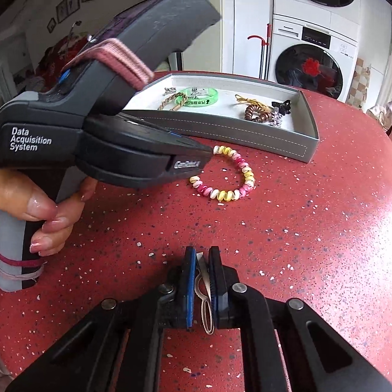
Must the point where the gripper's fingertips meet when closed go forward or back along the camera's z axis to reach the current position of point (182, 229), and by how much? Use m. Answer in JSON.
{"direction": "forward", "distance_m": 0.022}

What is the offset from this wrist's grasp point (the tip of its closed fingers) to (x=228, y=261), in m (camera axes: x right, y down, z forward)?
(0.020, 0.005, 0.002)

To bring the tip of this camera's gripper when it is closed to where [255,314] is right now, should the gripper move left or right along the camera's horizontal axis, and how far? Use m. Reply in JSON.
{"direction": "right", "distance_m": 0.018}

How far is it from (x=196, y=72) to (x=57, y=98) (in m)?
0.558

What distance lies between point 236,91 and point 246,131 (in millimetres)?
211

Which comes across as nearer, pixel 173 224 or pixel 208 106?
pixel 173 224

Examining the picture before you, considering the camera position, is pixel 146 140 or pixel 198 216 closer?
pixel 146 140

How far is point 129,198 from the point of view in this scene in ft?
0.568

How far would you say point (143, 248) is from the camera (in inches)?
5.48

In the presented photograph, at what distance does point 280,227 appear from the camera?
144 millimetres

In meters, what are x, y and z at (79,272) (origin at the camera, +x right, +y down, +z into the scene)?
(-0.099, 0.063, 0.125)

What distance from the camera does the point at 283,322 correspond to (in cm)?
5.7

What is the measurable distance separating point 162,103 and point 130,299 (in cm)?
28.4

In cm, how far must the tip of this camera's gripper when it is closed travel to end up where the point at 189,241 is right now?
1.9

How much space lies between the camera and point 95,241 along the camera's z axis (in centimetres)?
14.4

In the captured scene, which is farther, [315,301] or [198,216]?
[198,216]

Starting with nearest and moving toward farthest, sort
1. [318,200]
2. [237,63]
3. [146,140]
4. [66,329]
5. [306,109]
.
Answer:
1. [146,140]
2. [66,329]
3. [318,200]
4. [306,109]
5. [237,63]

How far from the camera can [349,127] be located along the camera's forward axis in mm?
274

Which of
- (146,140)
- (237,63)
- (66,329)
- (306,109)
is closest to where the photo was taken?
(146,140)

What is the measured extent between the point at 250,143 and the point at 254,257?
0.135 meters

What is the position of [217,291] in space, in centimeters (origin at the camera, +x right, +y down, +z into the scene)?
(0.9, 4.2, 7.3)

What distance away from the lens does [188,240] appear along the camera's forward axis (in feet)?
0.467

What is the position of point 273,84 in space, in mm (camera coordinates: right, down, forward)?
(153, -227, 302)

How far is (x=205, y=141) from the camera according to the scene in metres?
0.224

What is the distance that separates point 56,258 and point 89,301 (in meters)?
0.059

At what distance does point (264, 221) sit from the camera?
0.149m

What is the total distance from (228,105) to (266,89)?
0.364ft
